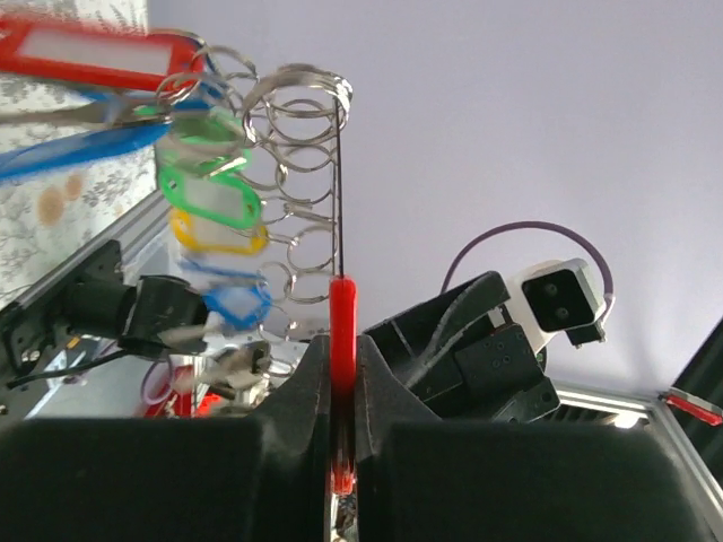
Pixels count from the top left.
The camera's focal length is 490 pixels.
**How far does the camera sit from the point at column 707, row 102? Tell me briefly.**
The point at column 707, row 102 sits about 662 millimeters away.

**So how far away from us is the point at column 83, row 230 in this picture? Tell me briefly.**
I'd estimate 535 millimeters.

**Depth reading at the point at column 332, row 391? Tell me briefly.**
It's 103 millimeters away.

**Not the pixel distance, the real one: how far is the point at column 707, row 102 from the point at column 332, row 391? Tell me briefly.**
I get 778 millimeters.

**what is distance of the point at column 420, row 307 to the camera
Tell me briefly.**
Estimated at 323 millimeters.

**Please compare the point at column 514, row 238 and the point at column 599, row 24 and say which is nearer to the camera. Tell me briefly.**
It's the point at column 599, row 24.

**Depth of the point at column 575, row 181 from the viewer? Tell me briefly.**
Around 736 millimeters.

